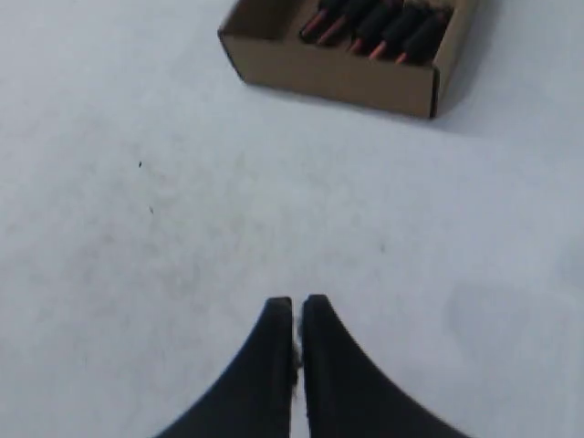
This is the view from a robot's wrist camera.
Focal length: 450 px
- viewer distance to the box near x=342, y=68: 288 mm
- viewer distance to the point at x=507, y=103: 313 mm
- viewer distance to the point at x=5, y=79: 390 mm
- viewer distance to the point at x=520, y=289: 250 mm
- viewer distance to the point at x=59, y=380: 260 mm
